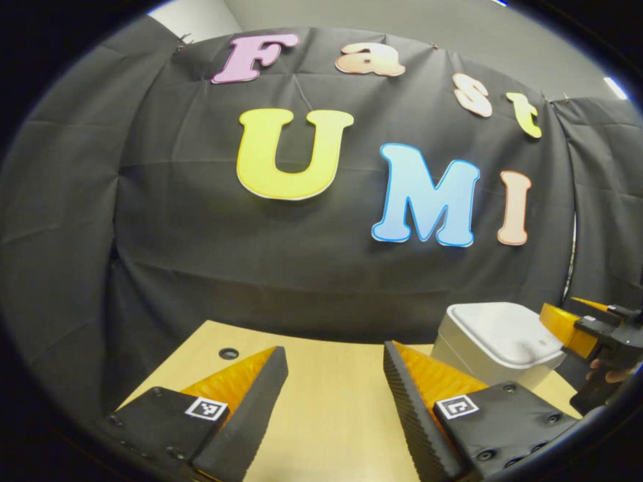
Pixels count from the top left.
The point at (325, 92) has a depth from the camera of 614 mm.
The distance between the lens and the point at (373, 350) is 616 mm.
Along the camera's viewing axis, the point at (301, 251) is 684 mm out.
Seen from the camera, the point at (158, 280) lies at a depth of 690 mm.
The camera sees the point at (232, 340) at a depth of 593 mm.
